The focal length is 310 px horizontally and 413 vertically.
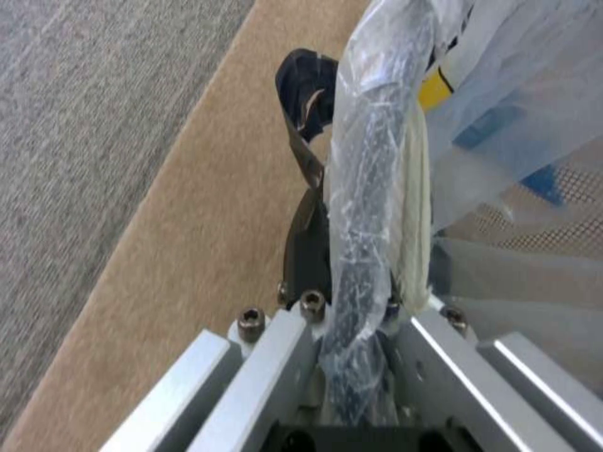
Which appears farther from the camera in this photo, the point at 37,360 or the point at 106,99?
the point at 106,99

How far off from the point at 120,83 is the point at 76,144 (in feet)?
0.279

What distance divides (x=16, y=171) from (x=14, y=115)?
68mm

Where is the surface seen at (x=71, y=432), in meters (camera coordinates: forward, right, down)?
(0.296, -0.226, 0.150)

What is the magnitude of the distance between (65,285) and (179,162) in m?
0.165

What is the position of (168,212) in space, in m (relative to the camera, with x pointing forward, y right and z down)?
(0.364, -0.159, -0.014)

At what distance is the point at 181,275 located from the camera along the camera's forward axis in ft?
1.126

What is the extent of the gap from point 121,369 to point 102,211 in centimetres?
14.7

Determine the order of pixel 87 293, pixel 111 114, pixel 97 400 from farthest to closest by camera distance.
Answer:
pixel 111 114
pixel 87 293
pixel 97 400

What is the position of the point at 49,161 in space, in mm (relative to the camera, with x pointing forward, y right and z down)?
(386, -323, -64)

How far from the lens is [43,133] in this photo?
39.7 cm

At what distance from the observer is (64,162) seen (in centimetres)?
38.6

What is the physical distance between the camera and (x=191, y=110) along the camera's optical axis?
413 millimetres

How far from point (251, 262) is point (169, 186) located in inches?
4.99

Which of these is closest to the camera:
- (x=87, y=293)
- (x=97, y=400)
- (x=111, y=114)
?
(x=97, y=400)

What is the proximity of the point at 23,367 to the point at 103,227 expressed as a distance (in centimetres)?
13.2

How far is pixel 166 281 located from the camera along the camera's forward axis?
0.341m

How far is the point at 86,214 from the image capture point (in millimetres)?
367

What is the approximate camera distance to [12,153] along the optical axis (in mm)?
388

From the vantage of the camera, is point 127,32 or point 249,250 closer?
point 249,250

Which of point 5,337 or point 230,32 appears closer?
point 5,337

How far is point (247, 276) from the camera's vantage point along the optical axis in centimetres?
34.4

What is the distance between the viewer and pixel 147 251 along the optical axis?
0.349m
